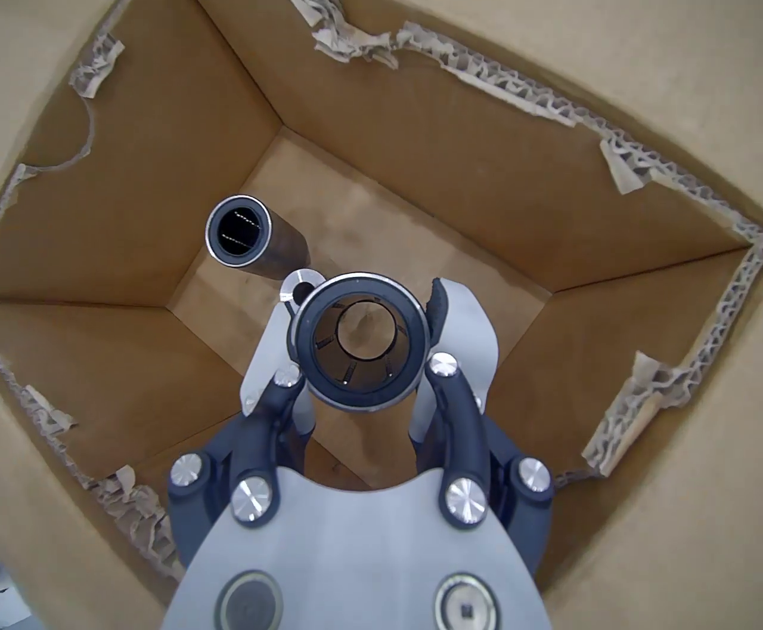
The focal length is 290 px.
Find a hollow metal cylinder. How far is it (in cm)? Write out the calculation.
Location: (245, 235)
Endpoints: (237, 268), (277, 215)
Size in pixels = √((277 − 237)² + (268 − 215)²) = 66 px
Real size ≈ 4.6 cm
Distance from the camera = focal length × real size ÷ size in pixels = 290 × 4.6 ÷ 66 = 20.2 cm
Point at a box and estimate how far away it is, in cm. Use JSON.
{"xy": [422, 151], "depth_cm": 16.2}
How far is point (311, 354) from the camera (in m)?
0.10
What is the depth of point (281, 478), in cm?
6.3
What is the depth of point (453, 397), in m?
0.08
